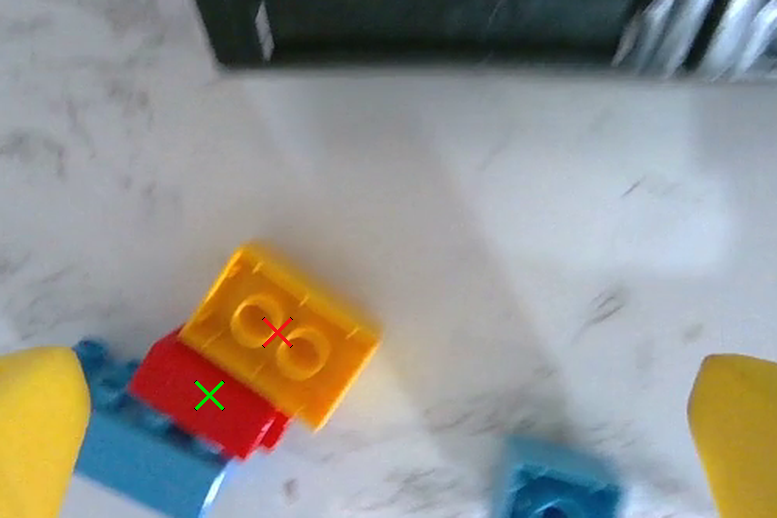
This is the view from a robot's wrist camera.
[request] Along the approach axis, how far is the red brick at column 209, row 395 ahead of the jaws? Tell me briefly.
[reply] The red brick at column 209, row 395: 4.7 centimetres.
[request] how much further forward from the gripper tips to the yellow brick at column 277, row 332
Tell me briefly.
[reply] Close to 6.2 centimetres.
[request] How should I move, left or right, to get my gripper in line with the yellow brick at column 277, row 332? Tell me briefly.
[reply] Left, that's it.
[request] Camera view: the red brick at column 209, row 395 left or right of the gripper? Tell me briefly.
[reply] Left!
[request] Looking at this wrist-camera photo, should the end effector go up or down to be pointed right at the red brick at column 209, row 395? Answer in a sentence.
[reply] Head down to aim at the red brick at column 209, row 395.
